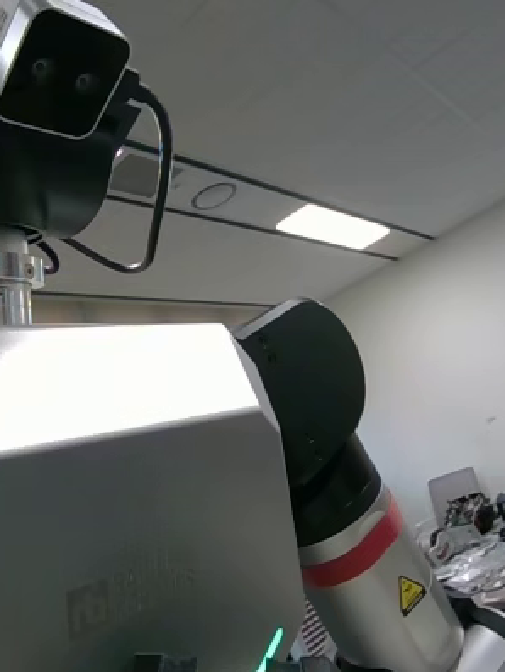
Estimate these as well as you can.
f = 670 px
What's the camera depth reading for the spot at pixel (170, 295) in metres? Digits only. 4.61
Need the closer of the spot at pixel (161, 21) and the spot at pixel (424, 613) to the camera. spot at pixel (424, 613)
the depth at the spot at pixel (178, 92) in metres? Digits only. 2.51
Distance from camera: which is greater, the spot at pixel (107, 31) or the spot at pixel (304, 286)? spot at pixel (304, 286)
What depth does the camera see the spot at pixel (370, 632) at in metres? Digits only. 0.43
